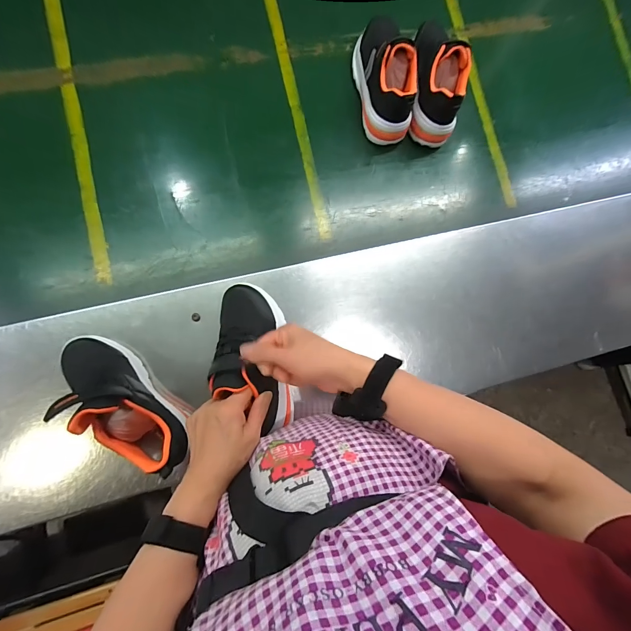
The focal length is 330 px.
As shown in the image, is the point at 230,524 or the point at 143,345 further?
the point at 143,345

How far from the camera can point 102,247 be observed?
51.0 cm

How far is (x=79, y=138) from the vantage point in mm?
536

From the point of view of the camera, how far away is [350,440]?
309 mm

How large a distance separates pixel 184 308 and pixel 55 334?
0.172 m

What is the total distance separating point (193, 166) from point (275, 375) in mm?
399

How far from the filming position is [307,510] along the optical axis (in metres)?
0.251

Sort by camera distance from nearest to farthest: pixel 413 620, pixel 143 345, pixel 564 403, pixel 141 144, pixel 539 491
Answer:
pixel 413 620 → pixel 539 491 → pixel 143 345 → pixel 141 144 → pixel 564 403

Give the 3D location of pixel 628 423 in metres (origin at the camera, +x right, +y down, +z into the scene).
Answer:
(1.294, 0.451, 1.303)

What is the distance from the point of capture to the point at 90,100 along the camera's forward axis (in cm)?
54.4

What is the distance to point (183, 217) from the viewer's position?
1.736 feet

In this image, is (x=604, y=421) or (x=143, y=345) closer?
(x=143, y=345)

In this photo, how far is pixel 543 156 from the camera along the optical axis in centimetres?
61.7

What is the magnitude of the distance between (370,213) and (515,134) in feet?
1.122

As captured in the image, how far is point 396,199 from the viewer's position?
57.0 cm

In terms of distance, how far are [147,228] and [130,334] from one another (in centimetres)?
17.4

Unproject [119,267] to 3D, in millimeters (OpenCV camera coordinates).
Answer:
(-297, -70, 505)

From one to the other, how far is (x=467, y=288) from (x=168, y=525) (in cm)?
52.5

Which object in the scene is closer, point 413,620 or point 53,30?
point 413,620

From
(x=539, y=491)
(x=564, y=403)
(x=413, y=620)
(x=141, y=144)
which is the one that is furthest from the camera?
(x=564, y=403)

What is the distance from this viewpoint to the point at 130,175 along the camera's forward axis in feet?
1.772

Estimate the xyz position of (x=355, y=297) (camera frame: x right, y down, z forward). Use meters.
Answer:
(0.064, -0.027, 0.519)

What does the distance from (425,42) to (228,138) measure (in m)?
0.368
